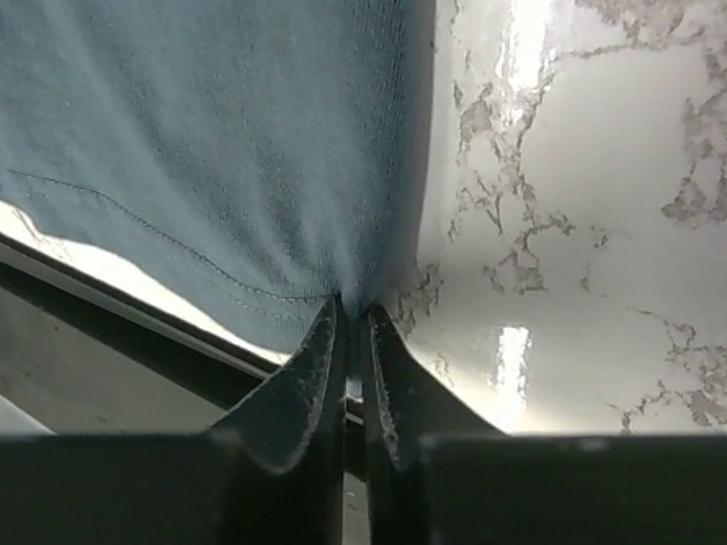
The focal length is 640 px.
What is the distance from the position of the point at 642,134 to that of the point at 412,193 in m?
0.044

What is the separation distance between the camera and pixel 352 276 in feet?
0.462

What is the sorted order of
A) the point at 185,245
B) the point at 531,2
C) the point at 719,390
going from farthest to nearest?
the point at 185,245 → the point at 719,390 → the point at 531,2

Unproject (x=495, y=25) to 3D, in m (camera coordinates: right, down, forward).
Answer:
(0.020, -0.038, 0.094)

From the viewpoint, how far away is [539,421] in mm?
141

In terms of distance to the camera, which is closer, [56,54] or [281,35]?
[281,35]

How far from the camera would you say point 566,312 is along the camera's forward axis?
119 millimetres

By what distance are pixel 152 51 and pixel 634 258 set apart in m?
0.108

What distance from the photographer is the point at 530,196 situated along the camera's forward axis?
109 millimetres

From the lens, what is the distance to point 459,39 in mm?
99

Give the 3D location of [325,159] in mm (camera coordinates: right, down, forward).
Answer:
(-7, -23, 126)

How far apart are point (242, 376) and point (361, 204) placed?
111 millimetres

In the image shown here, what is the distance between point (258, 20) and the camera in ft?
0.379

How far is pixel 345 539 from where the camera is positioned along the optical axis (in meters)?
0.227

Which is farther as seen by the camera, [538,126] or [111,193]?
[111,193]

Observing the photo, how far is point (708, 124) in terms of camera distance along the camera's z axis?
86 millimetres

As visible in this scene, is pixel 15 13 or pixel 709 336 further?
pixel 15 13

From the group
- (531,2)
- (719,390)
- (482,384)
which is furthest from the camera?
(482,384)

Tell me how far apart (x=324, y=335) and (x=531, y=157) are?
4.9cm

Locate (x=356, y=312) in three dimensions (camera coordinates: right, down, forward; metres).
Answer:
(-0.001, 0.009, 0.145)

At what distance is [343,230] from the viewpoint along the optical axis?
13.5cm

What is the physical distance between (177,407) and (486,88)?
0.637 feet

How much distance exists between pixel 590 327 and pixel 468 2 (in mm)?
62
